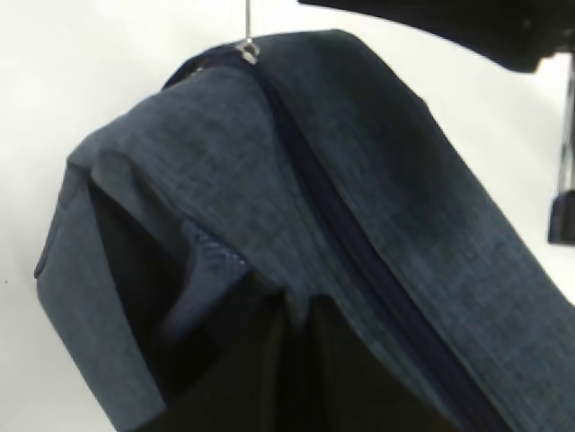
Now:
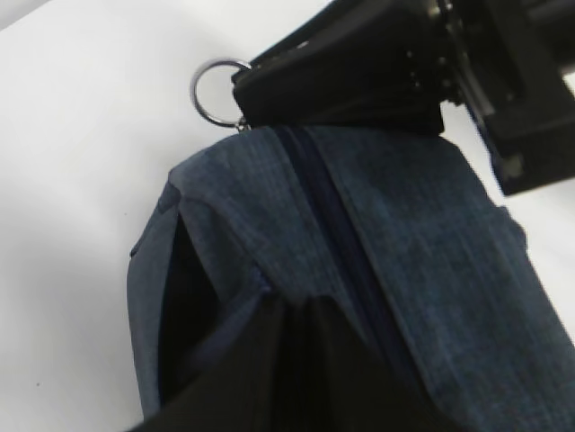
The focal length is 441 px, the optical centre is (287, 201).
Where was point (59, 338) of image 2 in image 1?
[18, 236]
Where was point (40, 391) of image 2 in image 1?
out of view
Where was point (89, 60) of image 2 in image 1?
out of view
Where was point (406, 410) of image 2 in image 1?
on the gripper
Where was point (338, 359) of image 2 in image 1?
on the gripper
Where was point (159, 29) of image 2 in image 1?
out of view
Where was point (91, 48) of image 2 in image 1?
out of view
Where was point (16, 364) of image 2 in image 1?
out of view
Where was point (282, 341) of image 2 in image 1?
on the gripper
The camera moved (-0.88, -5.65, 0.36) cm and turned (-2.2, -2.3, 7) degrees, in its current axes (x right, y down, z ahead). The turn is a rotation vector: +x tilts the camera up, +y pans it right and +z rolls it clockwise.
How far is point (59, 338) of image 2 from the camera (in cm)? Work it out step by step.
Same point in image 1: (18, 236)
Lens distortion: small
Corrected for the turn = (18, 236) rotated by (2.2, 2.3, -7) degrees = (48, 249)
Parallax in y = 249 - 338 = -89 px
Pixels from centre = 249 - 201 = 48 px
Depth = (focal length * move down - pixels from centre * move ahead) / parallax = (441 * (-5.65) - 48 * 0.36) / (-89) = (-2491.65 - 17.28) / (-89) = -2508.93 / (-89) = 28.2 cm
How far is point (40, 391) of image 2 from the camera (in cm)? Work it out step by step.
Same point in image 1: out of view, so can't triangulate
Estimated depth: about 27.3 cm
